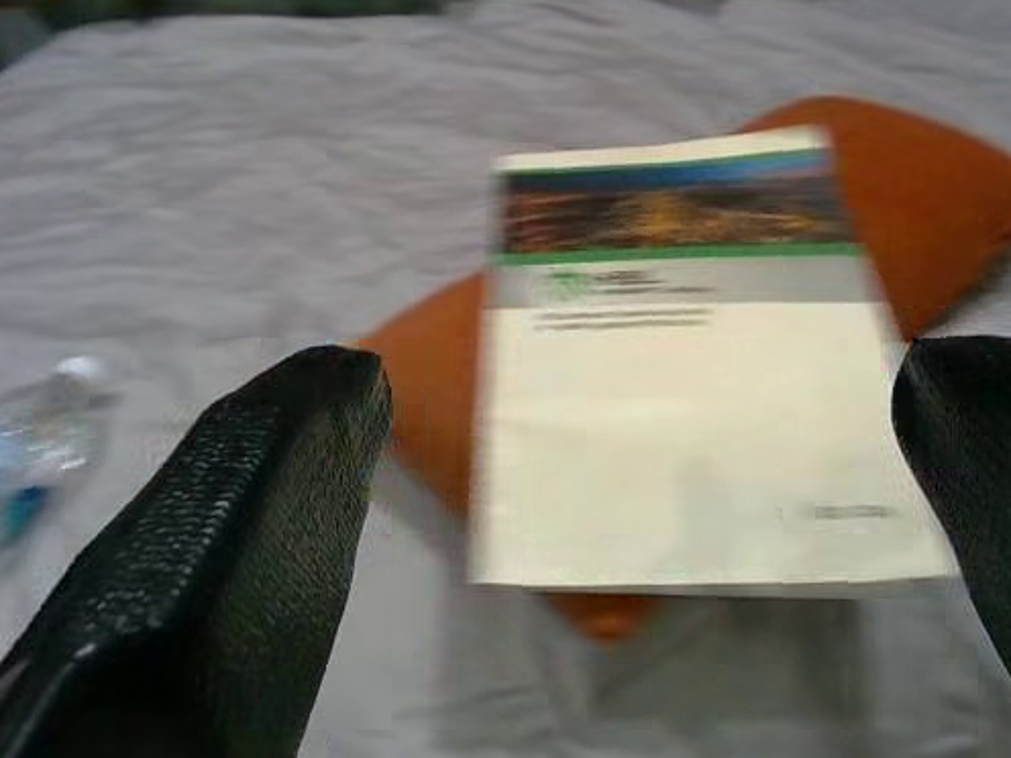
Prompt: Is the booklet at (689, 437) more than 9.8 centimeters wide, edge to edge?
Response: Yes

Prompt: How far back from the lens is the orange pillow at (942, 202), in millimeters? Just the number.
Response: 512

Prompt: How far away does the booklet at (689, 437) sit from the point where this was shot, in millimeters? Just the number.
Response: 360

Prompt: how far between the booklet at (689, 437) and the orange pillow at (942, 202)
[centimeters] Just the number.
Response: 26.1

